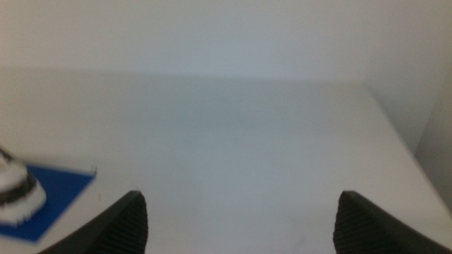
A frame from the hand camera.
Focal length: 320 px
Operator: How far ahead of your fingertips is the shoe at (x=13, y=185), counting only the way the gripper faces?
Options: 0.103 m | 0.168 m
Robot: 0.168 m
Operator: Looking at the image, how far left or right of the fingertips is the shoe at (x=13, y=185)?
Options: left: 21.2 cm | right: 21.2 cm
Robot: left: 21.2 cm
